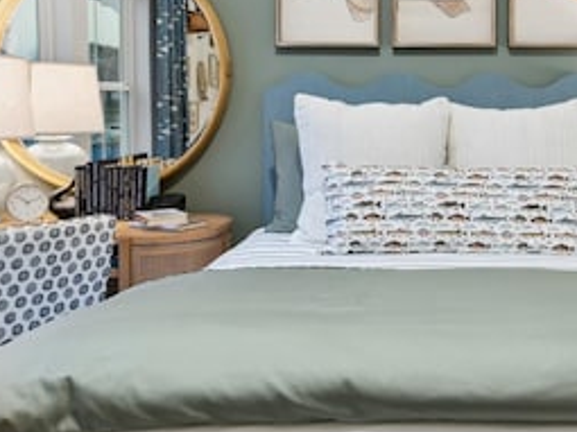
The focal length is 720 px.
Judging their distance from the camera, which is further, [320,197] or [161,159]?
[161,159]

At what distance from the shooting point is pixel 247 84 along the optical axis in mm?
3092

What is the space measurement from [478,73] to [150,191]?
1.40m

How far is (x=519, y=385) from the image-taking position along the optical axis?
1042 millimetres

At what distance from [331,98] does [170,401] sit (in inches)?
78.1

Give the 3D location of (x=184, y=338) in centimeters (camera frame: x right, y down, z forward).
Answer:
(-16, 19, 126)

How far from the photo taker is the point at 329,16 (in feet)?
9.71

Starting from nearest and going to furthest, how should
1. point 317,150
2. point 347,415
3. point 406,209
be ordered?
point 347,415 → point 406,209 → point 317,150

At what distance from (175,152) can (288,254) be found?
1.11m

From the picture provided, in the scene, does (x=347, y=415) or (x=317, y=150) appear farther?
(x=317, y=150)

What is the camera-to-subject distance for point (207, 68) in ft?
10.2

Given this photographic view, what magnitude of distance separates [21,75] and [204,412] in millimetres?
2010

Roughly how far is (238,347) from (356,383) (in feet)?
0.70

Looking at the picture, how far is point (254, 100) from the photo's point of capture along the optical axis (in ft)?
10.2

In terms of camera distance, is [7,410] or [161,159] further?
[161,159]

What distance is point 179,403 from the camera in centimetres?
113

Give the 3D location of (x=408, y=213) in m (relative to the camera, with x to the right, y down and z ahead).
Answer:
(0.37, -0.01, 2.18)

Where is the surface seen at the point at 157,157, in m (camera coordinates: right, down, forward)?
(-0.53, -0.26, 3.20)

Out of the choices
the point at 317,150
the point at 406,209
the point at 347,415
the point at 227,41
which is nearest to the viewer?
the point at 347,415

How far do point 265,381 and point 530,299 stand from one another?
553mm

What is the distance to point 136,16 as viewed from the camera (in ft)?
10.4

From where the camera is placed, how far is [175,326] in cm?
132

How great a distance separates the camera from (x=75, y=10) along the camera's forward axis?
3236mm
